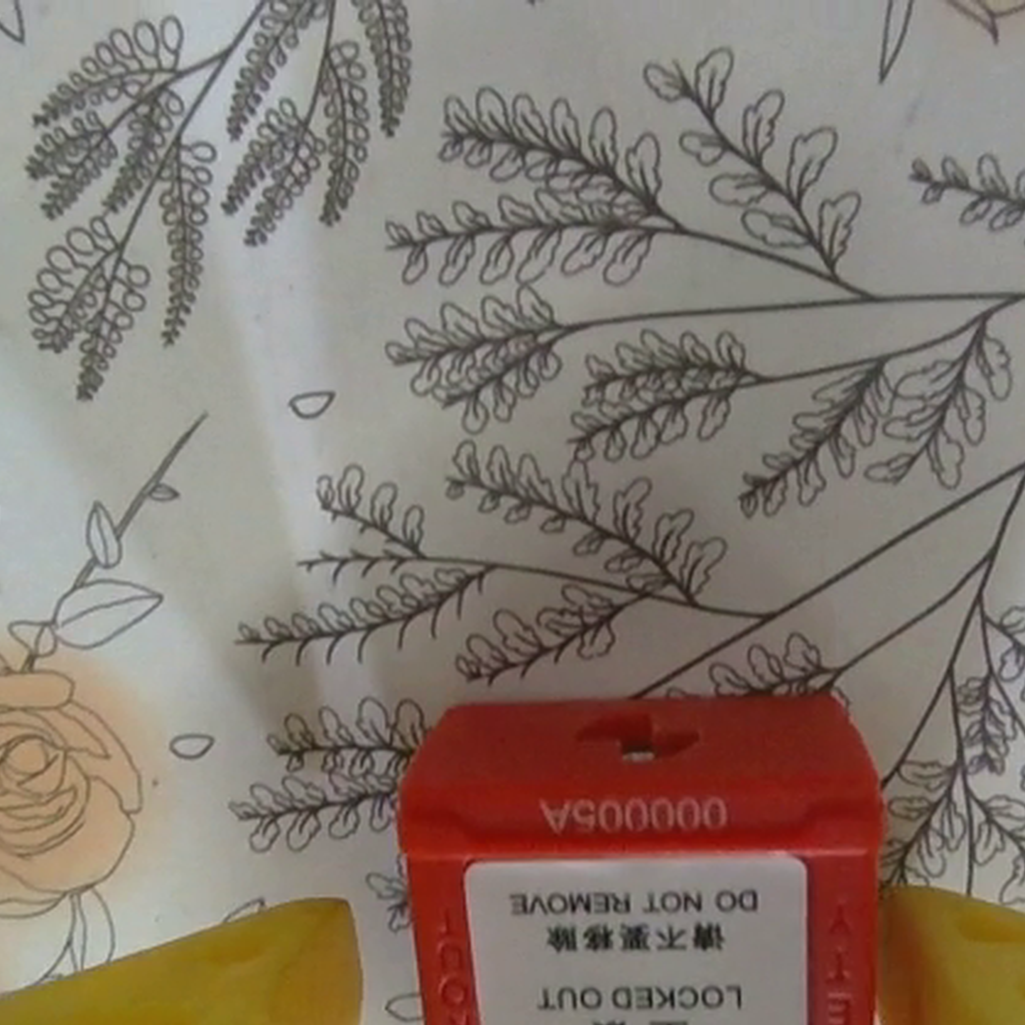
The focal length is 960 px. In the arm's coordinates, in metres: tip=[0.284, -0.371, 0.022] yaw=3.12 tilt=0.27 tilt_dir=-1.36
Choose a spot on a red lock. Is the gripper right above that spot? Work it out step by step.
Red lock: at (646, 876)
Where the gripper would land: (610, 939)
Offset right in the image ≈ 0.005 m
Offset up in the image ≈ 0.015 m
Image right, in the arm's axes = (cos(yaw), sin(yaw)) = (cos(3.12), sin(3.12)) = (-1.000, 0.022)
Image up, in the arm's axes = (-sin(yaw), cos(yaw)) = (-0.022, -1.000)
Move = offset right * image right + offset up * image up = 0.005 * (-1.000, 0.022) + 0.015 * (-0.022, -1.000) = (-0.005, -0.015) m
Target = tip + move = (0.284, -0.371) + (-0.005, -0.015) = (0.279, -0.386) m
Distance to move = sqrt((-0.005)^2 + (-0.015)^2) = 0.016 m
Lined up (within 0.02 m)? 0.016 < 0.02, so yes
